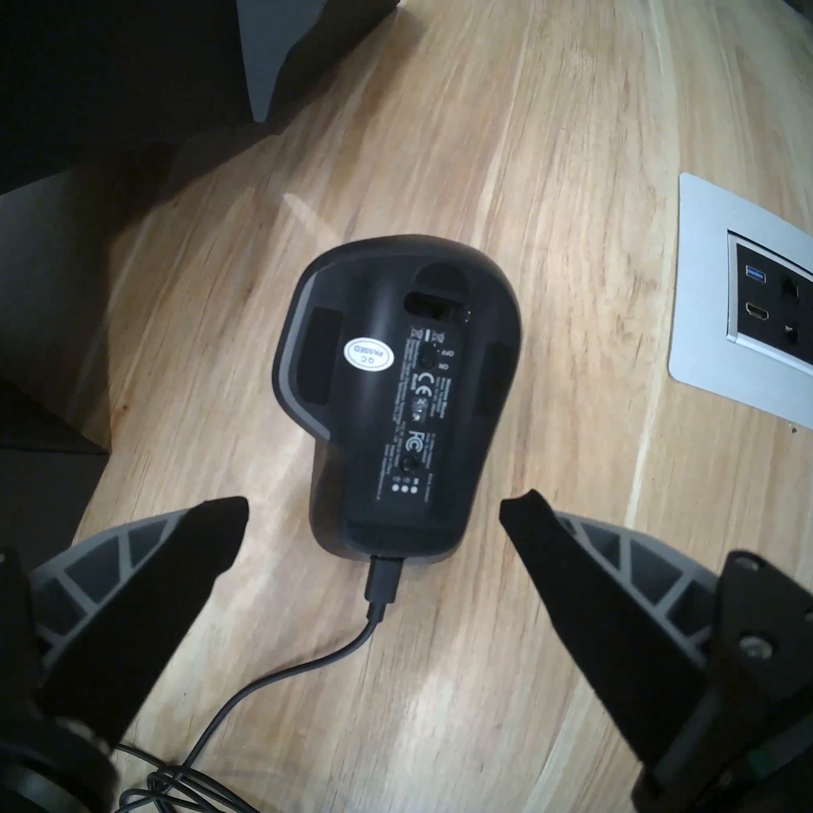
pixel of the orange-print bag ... not in view
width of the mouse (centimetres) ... 7.8
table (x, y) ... (563,141)
